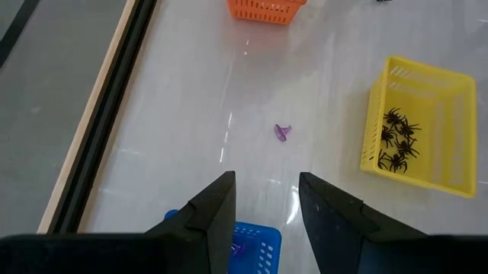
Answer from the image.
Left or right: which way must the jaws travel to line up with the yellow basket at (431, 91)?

right

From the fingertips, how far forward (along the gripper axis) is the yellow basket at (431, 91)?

23.4 centimeters

